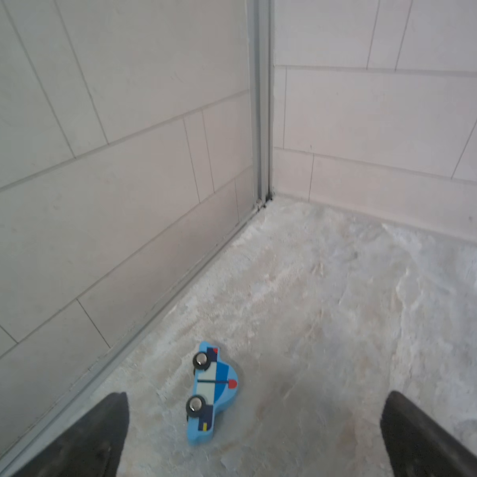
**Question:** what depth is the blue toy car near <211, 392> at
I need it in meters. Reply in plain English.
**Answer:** The blue toy car near <211, 392> lies at roughly 0.226 m from the camera.

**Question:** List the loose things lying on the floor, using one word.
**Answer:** toy

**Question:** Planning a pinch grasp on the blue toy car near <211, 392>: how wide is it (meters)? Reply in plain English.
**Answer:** The estimated width of the blue toy car near <211, 392> is 0.036 m.

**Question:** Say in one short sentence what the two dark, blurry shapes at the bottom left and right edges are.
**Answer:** They are the fingers of the gripper.

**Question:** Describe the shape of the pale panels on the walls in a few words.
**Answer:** Flat and rectangular

